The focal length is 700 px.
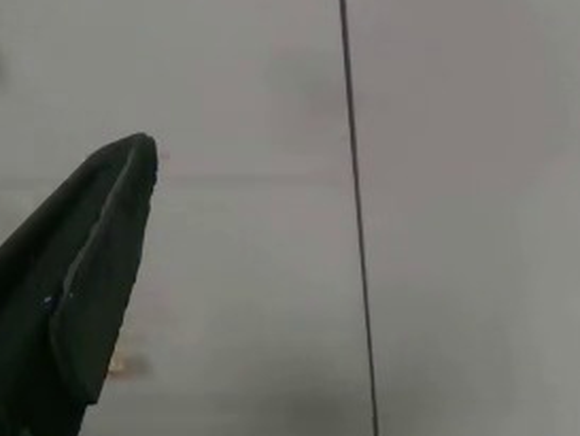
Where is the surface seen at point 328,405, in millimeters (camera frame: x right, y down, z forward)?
(28, 128, 490)

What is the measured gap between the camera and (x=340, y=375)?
45.7cm

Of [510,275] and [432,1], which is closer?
[432,1]

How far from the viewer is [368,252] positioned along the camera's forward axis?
1.196 ft

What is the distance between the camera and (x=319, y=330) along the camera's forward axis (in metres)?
0.42

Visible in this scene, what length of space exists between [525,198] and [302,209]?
10.9 cm

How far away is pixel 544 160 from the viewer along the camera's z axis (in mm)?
306

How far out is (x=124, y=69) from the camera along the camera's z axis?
290 millimetres

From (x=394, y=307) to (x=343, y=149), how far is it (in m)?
0.13

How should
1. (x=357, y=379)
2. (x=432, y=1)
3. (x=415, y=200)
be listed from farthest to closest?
(x=357, y=379) → (x=415, y=200) → (x=432, y=1)

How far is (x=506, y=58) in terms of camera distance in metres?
0.27

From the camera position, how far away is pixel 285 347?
1.437 ft

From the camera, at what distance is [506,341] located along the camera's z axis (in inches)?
16.54

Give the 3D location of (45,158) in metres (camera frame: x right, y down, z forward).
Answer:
(-0.111, -0.028, 0.334)

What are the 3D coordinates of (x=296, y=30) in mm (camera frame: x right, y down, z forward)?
(3, -73, 267)

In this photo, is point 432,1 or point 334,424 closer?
point 432,1

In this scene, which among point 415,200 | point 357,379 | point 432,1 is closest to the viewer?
point 432,1

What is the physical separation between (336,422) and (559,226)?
0.24 metres

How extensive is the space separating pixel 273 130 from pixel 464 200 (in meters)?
0.10

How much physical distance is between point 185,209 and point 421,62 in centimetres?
14.2

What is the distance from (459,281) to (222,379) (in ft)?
0.59

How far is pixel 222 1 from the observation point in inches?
10.29

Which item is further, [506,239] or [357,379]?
[357,379]
